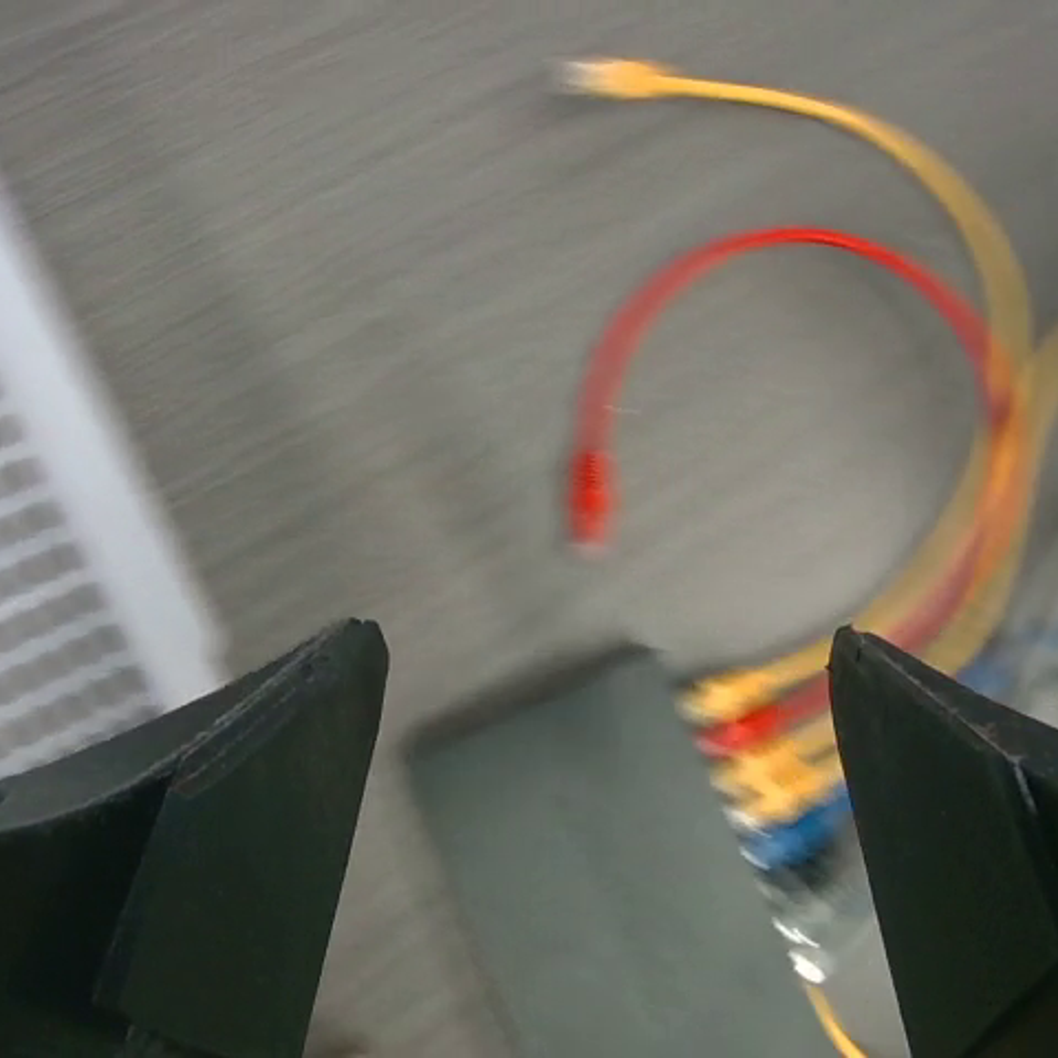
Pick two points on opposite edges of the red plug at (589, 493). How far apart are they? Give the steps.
True size ~ 3.7 cm
Endpoints: (589, 450), (589, 547)
Apparent size = 547 - 450 = 97 px
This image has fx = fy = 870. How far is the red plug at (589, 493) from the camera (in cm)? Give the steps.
Distance = focal length * true size / apparent size = 870 * 3.7 / 97 = 33.2 cm
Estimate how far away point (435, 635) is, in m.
0.322
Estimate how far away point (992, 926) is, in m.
0.086
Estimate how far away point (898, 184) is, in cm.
37.0
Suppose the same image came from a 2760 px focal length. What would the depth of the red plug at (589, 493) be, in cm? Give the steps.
Distance = focal length * true size / apparent size = 2760 * 3.7 / 97 = 105.3 cm
